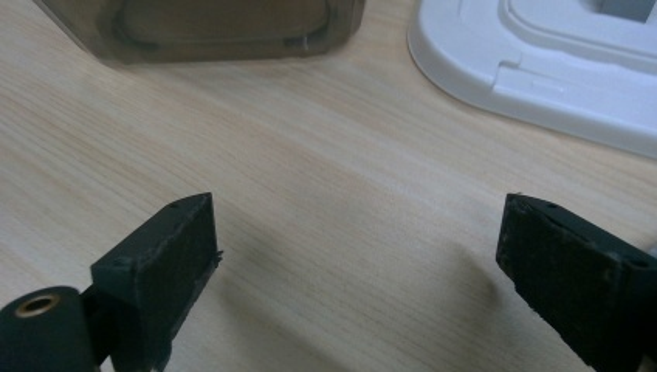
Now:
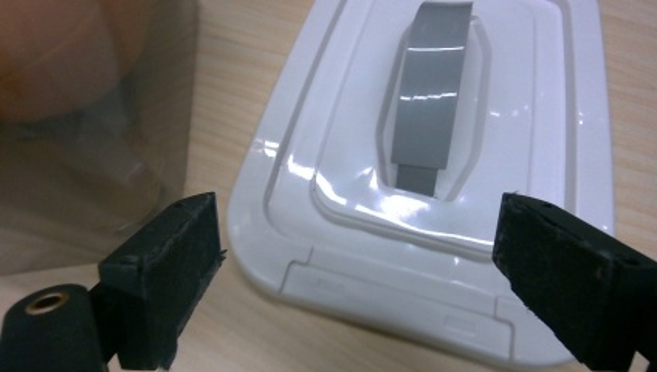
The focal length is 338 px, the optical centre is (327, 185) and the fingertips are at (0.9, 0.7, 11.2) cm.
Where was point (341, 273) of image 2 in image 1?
[555, 78]
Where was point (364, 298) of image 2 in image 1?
[586, 101]
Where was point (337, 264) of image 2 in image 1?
[547, 70]
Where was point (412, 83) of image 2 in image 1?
out of view
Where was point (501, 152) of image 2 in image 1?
out of view
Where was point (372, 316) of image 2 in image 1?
[596, 120]
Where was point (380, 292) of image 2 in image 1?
[601, 97]
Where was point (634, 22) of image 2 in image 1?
out of view
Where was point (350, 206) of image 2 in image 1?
[551, 22]
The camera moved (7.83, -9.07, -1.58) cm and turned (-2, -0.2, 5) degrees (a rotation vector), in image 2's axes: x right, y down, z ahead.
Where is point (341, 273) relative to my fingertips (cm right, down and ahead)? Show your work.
Match in image 1: (555, 78)
Lens distortion: small
With the camera's turn undone = (555, 78) rotated by (2, 0.2, -5) degrees = (549, 45)
Parallax in y = 45 - 273 = -228 px
Pixels from centre = 45 - 185 = -140 px
Depth = (focal length * move down - pixels from centre * move ahead) / parallax = (338 * (-9.07) - (-140) * (-1.58)) / (-228) = (-3065.66 - 221.2) / (-228) = -3286.86 / (-228) = 14.4 cm
Right of the camera = (x - centre x) * depth / focal length = (341 - 327) * 14.4 / 338 = 0.6 cm
Down from the camera = (y - centre y) * depth / focal length = (273 - 185) * 14.4 / 338 = 3.7 cm
From the fingertips = (right, down, depth) - fingertips = (0.6, 3.7, 14.4) - (0.9, 0.7, 11.2) = (-0.3, 3.0, 3.2) cm
If I closed now, would that point be between the fingertips? no
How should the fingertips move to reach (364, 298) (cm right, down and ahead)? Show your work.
Match in image 1: (586, 101)
Lens distortion: small
With the camera's turn undone = (586, 101) rotated by (2, 0.2, -5) degrees = (582, 65)
Parallax in y = 65 - 298 = -233 px
Pixels from centre = 65 - 185 = -120 px
Depth = (focal length * move down - pixels from centre * move ahead) / parallax = (338 * (-9.07) - (-120) * (-1.58)) / (-233) = (-3065.66 - 189.6) / (-233) = -3255.26 / (-233) = 14.0 cm
Right of the camera = (x - centre x) * depth / focal length = (364 - 327) * 14.0 / 338 = 1.5 cm
Down from the camera = (y - centre y) * depth / focal length = (298 - 185) * 14.0 / 338 = 4.7 cm
From the fingertips = (right, down, depth) - fingertips = (1.5, 4.7, 14.0) - (0.9, 0.7, 11.2) = (0.6, 4.0, 2.8) cm
If I closed now, would that point be between the fingertips? no
